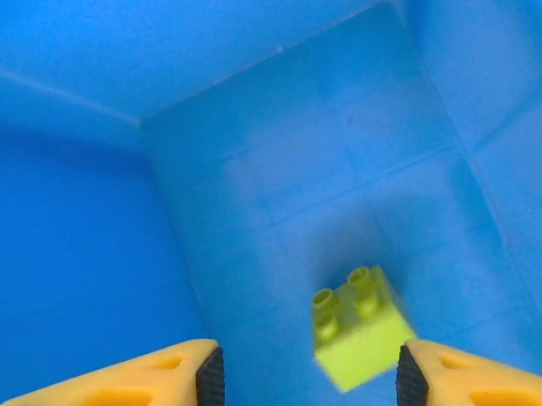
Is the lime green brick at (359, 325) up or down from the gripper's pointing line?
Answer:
down
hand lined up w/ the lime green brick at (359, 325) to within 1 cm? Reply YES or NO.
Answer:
NO
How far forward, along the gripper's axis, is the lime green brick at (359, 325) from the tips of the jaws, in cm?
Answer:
4.3 cm
